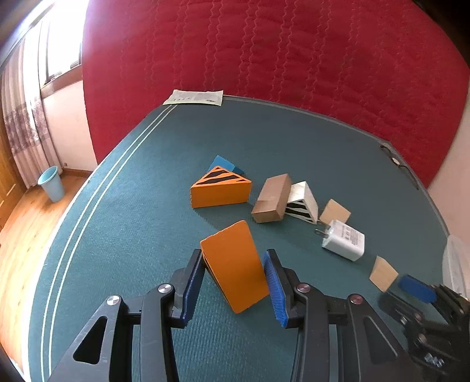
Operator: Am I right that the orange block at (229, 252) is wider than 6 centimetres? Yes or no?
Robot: no
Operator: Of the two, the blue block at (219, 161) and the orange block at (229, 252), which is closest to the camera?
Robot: The orange block is closest.
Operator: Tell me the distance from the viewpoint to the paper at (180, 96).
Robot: Looks like 39.6 centimetres.
